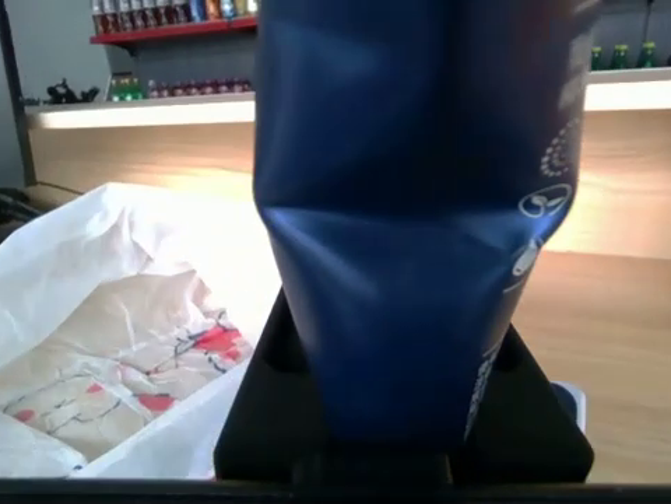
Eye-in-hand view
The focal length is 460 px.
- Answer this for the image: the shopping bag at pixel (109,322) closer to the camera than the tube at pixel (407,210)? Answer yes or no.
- no
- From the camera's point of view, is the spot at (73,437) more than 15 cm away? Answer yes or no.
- yes
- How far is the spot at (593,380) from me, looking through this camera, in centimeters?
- About 30.5 cm.
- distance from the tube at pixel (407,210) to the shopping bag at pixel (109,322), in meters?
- Approximately 0.430 m.
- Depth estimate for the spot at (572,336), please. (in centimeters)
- Somewhere near 34.9 cm.
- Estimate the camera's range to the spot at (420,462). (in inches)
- 2.5 in.
